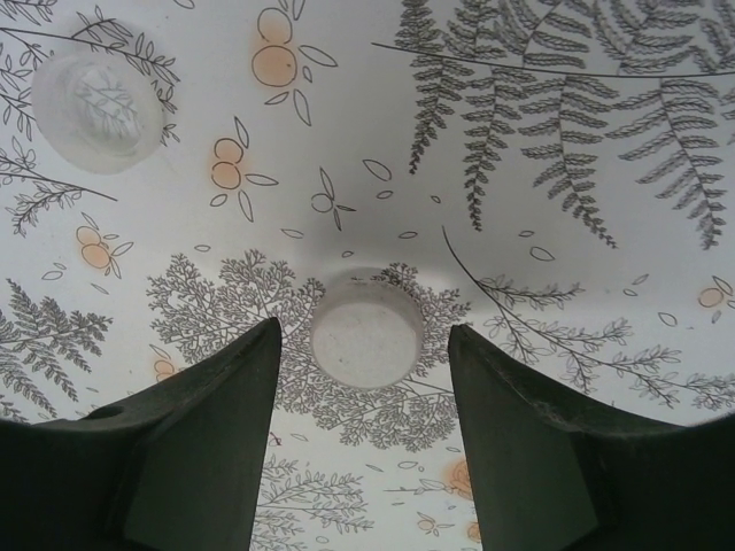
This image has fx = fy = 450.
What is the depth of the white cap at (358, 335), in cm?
14.3
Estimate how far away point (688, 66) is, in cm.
11.8
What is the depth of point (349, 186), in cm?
14.1
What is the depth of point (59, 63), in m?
0.131
